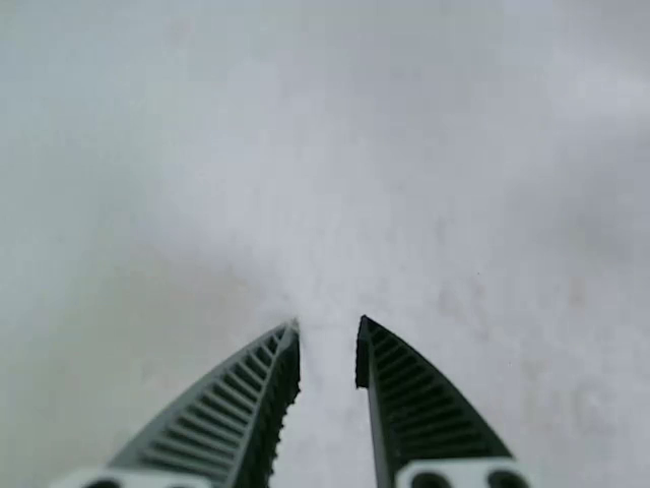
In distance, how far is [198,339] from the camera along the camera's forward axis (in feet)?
0.640

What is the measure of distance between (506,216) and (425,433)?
0.140 metres

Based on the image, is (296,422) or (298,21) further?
(298,21)

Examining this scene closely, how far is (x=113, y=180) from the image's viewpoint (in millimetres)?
215

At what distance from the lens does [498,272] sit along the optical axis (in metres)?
0.196

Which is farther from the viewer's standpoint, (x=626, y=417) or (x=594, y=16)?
(x=594, y=16)

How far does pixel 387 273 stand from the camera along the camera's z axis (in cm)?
19.8

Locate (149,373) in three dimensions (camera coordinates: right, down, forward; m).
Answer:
(-0.068, 0.056, 0.193)

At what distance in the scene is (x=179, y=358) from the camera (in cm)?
19.3

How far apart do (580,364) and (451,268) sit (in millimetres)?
62

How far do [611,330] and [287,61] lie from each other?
18.7cm

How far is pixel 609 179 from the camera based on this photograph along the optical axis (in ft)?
0.669

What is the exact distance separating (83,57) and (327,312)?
0.579 ft

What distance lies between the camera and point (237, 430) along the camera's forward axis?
0.291 ft

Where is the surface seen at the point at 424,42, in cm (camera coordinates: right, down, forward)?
(5.4, -9.6, 22.7)

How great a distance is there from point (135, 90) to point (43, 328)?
0.386ft

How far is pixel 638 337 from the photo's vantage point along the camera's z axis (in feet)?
0.616

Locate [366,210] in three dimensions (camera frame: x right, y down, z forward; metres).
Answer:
(0.023, -0.012, 0.206)

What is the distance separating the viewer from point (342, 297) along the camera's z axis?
7.74 inches

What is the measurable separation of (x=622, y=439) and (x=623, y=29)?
188 mm
